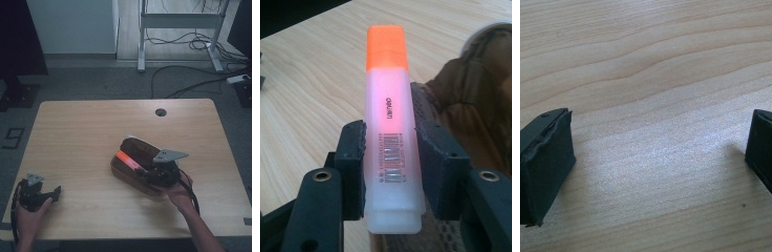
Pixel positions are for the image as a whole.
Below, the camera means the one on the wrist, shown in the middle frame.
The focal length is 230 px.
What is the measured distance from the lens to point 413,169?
8.7cm

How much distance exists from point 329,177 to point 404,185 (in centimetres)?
2.9

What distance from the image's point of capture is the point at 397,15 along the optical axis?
1.447 feet

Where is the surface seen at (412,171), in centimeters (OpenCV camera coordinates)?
(1.0, 1.7, 8.6)

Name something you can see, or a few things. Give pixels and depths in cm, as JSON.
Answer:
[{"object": "orange plastic highlighter", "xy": [389, 130], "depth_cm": 9.4}]

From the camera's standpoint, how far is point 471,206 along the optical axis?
70 mm

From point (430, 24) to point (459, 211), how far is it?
388mm

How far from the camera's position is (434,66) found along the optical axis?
319mm

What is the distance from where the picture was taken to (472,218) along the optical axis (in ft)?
0.229

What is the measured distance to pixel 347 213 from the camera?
78mm

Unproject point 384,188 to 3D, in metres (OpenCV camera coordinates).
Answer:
(-0.001, 0.023, 0.083)

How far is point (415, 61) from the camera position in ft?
1.087

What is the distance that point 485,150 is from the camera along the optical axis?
0.696 ft

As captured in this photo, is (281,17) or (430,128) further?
(281,17)

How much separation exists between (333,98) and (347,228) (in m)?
0.167

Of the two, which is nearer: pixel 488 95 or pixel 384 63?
pixel 384 63

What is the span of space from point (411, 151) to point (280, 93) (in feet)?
0.920

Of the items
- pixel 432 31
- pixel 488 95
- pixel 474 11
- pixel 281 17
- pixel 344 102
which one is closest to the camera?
pixel 488 95
